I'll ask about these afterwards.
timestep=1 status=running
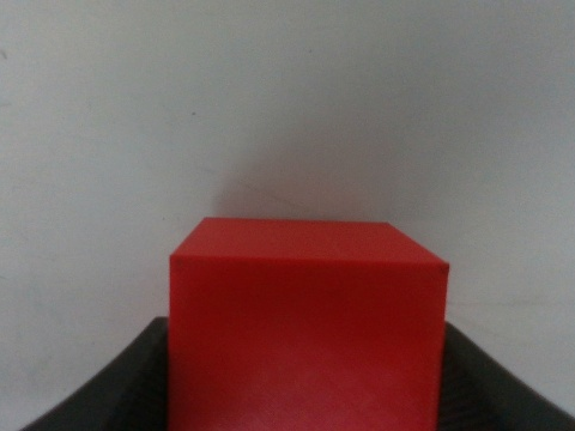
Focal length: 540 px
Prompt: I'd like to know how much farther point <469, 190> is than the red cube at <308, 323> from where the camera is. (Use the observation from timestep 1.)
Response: roughly 5.3 cm

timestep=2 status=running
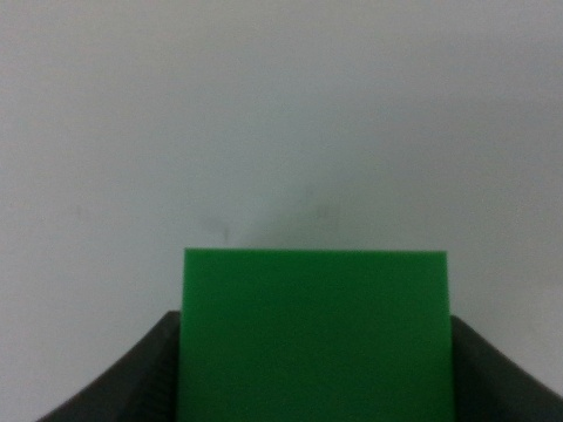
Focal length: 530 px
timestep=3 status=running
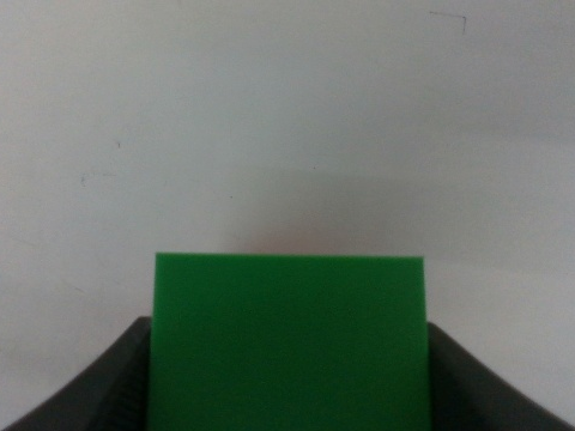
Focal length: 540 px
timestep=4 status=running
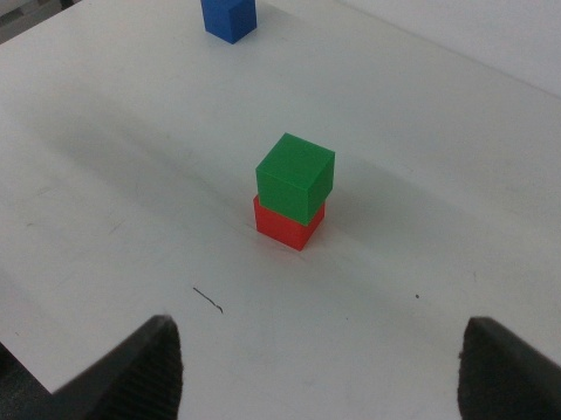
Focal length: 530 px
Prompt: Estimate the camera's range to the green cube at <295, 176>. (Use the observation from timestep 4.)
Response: roughly 43.9 cm

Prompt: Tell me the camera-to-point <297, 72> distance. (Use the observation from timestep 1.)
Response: roughly 14.2 cm

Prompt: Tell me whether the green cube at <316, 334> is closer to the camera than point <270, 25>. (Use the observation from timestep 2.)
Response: yes

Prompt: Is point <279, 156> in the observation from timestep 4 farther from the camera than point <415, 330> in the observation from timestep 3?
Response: yes

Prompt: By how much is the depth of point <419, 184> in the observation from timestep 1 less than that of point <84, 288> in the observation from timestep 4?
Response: 33.9 cm

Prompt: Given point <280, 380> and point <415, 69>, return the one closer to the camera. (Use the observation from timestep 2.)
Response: point <280, 380>

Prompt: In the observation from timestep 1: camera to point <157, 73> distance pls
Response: roughly 13.8 cm

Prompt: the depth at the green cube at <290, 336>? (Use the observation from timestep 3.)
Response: roughly 9.4 cm

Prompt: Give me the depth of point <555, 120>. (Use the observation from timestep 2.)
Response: roughly 15.8 cm

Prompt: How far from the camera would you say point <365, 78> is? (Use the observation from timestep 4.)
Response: roughly 66.4 cm

